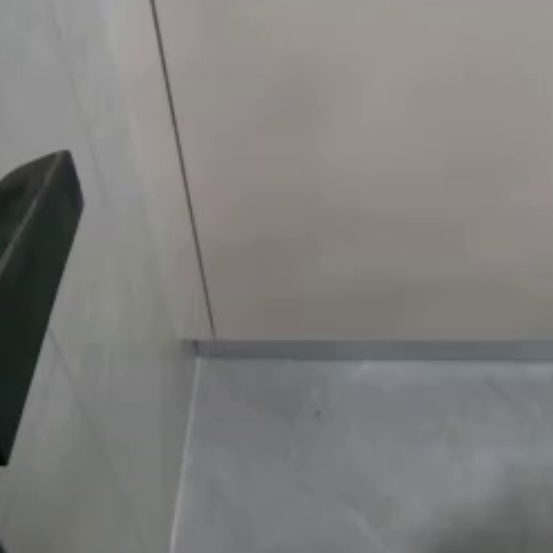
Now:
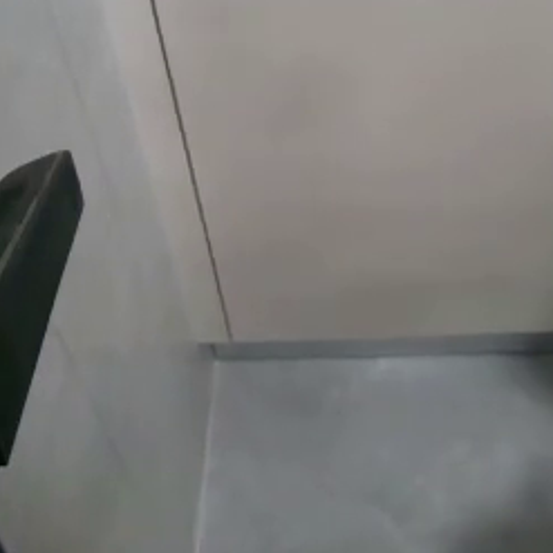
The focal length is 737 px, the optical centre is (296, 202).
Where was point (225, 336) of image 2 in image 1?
[208, 333]
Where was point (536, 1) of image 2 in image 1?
[533, 11]
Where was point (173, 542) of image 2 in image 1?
[149, 542]
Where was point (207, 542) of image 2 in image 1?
[181, 543]
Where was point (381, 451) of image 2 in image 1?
[361, 453]
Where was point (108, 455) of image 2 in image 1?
[91, 452]
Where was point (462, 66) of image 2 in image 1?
[457, 73]
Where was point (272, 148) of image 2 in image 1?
[264, 148]
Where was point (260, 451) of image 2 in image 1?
[240, 450]
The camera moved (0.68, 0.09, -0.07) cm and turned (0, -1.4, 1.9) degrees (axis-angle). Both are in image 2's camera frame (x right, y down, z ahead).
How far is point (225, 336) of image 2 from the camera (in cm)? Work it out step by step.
In image 1: (208, 333)
Lens distortion: small
Without the rotation = (208, 333) rotated by (0, 1.4, -1.9) degrees = (231, 335)
Disparity in x = 231 − 225 = 6 px, too small to triangulate
Depth by eye ≈ 71.7 cm
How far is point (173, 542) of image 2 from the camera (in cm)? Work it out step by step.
In image 1: (149, 542)
Lens distortion: small
Without the rotation = (149, 542) rotated by (0, 1.4, -1.9) degrees = (179, 545)
Disparity in x = 179 − 173 = 6 px, too small to triangulate
Depth by eye ≈ 61.1 cm
